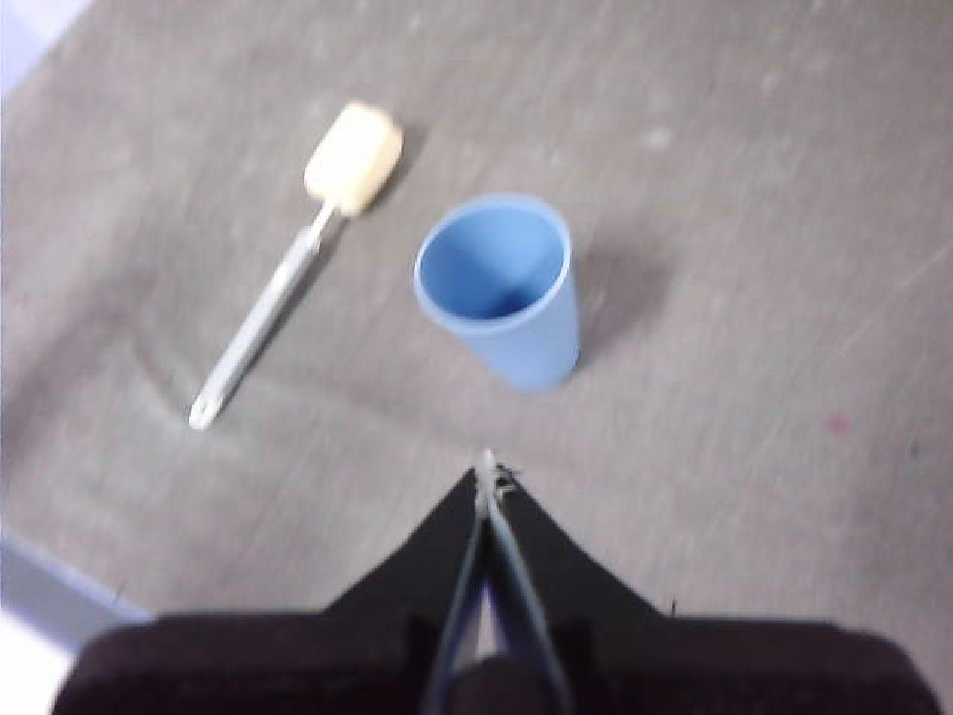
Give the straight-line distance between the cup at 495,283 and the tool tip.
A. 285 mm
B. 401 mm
A.
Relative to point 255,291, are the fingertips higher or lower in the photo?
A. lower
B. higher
A.
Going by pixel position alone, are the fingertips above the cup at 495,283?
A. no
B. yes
A.
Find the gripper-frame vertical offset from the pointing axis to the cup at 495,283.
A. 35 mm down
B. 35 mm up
A.
